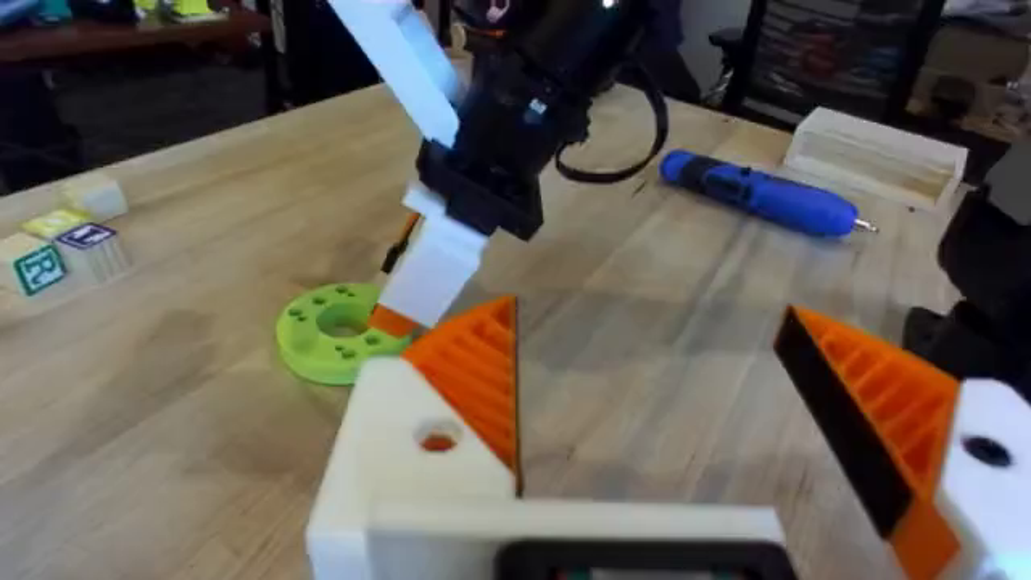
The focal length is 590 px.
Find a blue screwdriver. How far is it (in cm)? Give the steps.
Pixel: (757, 184)
Edges: (661, 166), (855, 224)
Span in the image = sqrt((855 - 661)^2 + (224 - 166)^2) = 202 px
Actual span ≈ 20.4 cm
Depth = focal length * actual span / span in the image = 590 * 20.4 / 202 = 59.6 cm
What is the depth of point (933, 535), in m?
0.103
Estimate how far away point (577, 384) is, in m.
0.400
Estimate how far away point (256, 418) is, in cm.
34.5
